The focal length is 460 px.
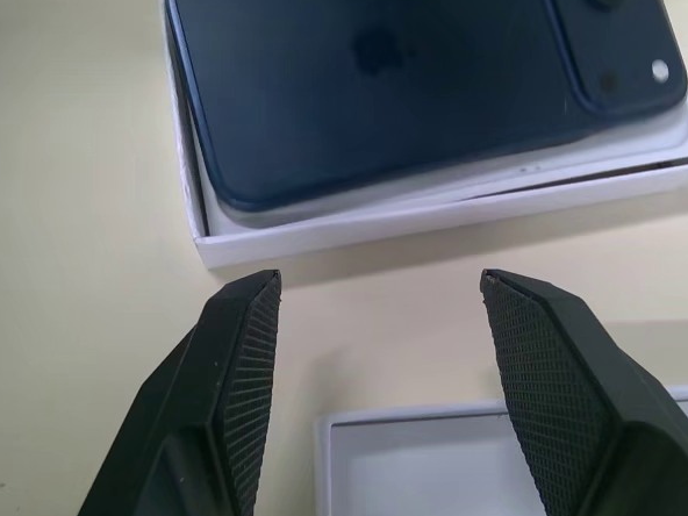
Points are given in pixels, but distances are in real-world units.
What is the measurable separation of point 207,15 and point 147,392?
11.4 centimetres

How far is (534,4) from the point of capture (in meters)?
0.143

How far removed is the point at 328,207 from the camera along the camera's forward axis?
0.435 feet

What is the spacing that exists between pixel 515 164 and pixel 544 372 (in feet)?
0.287

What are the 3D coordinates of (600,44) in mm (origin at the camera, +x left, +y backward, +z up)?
(-81, -143, 67)

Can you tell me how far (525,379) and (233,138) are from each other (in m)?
0.095

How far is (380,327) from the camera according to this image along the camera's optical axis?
0.429ft

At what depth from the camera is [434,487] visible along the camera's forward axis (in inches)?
4.61

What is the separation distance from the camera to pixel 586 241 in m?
0.148

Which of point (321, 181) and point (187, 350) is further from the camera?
point (321, 181)

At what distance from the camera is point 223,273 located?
0.437 feet

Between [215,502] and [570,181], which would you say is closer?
[215,502]

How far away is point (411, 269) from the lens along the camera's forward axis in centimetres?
13.8

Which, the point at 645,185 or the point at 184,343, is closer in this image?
the point at 184,343

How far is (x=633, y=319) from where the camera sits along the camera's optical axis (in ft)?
0.460

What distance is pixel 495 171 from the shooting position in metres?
0.143

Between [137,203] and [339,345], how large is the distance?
0.243ft

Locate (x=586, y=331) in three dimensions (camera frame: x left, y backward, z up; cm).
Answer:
(-3.7, -7.0, -1.1)

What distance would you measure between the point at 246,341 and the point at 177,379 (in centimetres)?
1.2

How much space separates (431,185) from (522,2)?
0.065m

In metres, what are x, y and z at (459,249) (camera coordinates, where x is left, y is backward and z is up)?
(-0.036, -0.142, 0.003)
